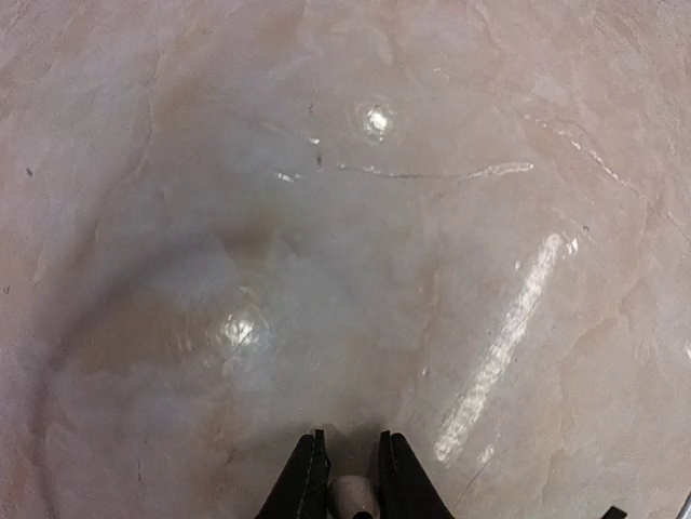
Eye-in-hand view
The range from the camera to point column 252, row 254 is 0.106 meters.
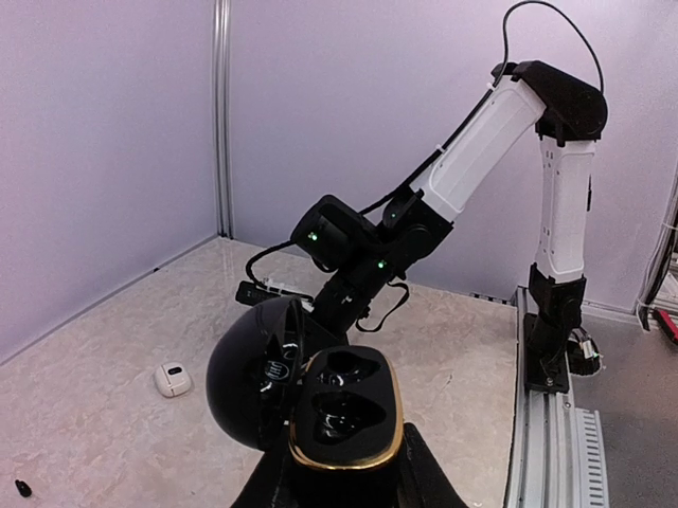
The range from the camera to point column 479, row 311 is 0.647 meters.
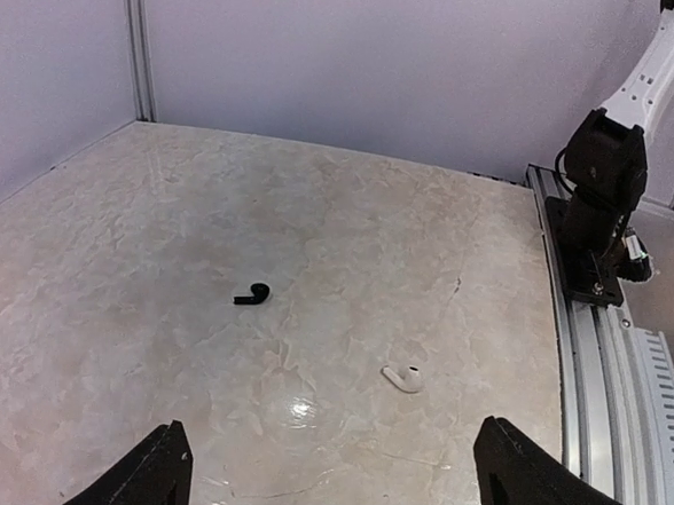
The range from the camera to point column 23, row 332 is 0.278 meters.
